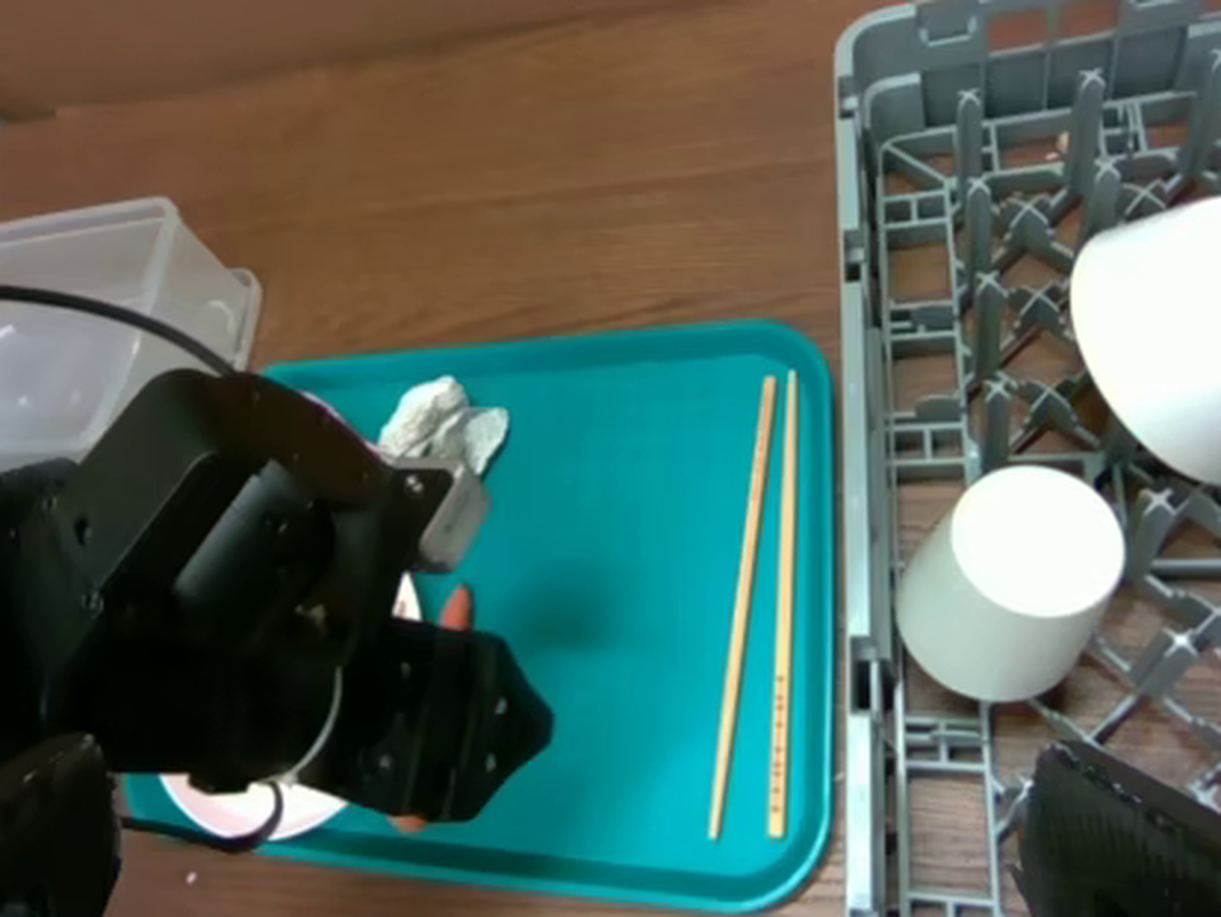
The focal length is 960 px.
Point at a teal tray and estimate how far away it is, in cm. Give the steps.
Pixel: (597, 570)
Endpoints: (547, 891), (557, 340)
Size in the image = √((557 - 547)² + (891 - 340)²) = 551 px
Real size ≈ 30.3 cm
Depth = focal length · real size / size in the image = 960 · 30.3 / 551 = 52.8 cm
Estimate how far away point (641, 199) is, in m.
0.627
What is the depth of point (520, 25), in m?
0.739
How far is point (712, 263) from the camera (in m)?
0.585
